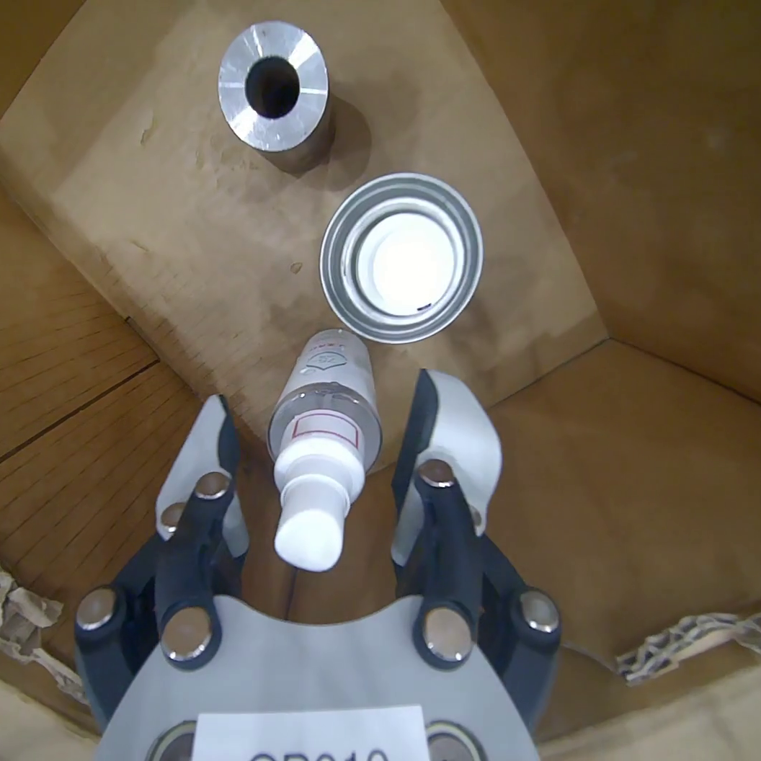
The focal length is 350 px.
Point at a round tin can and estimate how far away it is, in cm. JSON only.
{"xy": [400, 262], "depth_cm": 12.8}
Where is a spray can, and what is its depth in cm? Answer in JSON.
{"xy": [323, 432], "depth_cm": 8.9}
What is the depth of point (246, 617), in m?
0.06
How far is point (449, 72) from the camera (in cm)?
14.7
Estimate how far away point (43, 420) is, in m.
0.14
